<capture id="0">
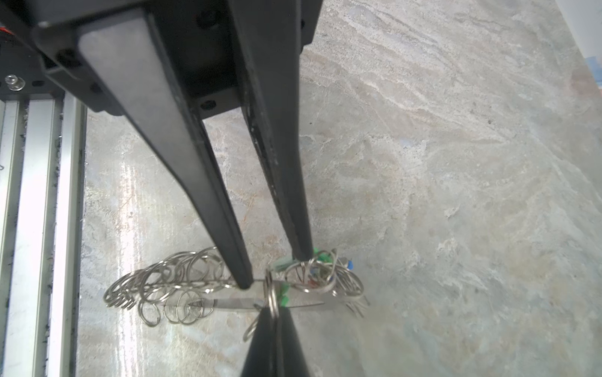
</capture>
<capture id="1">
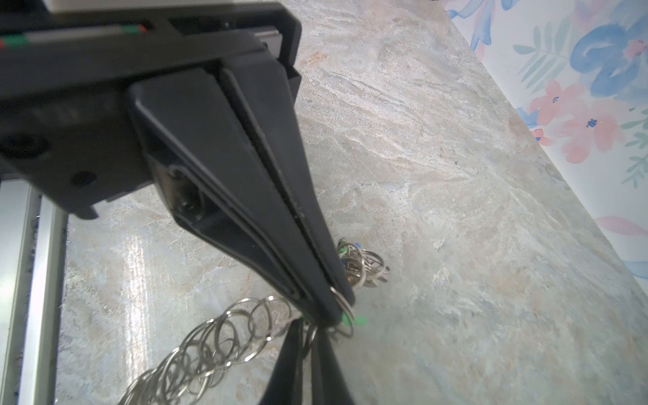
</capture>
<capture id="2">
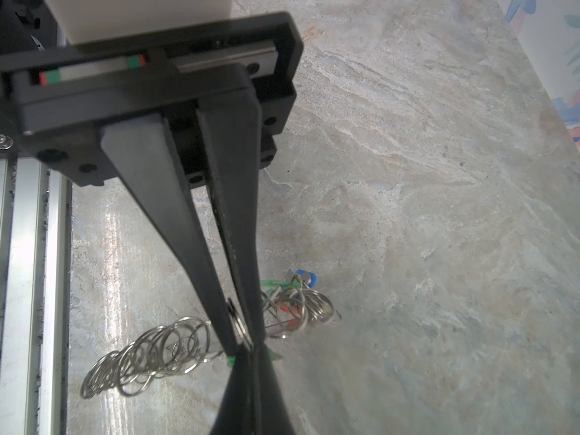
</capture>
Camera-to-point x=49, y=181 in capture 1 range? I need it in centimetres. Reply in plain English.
About 6.3 cm from the camera.
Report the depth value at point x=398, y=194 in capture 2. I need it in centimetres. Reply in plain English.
That's 32.9 cm.
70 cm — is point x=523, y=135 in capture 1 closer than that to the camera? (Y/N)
Y.
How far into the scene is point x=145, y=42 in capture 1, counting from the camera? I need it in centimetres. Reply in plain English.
I'd estimate 6.2 cm.
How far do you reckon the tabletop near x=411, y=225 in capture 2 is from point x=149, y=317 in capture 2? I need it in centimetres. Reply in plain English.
30.4 cm or so.
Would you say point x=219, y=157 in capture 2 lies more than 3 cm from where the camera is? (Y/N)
Y.
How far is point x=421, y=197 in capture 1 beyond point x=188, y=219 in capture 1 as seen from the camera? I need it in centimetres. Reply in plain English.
21.6 cm farther.
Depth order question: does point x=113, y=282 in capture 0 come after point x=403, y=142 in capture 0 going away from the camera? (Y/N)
N.
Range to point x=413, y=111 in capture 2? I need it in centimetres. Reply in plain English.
Around 37.8 cm.
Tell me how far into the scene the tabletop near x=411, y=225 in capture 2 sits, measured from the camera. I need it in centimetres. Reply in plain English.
Estimated at 32.2 cm.
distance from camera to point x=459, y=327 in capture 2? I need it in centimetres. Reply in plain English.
30.2 cm, roughly.
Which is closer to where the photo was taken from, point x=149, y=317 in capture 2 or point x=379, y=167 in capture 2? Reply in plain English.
Point x=149, y=317 in capture 2 is nearer the lens.
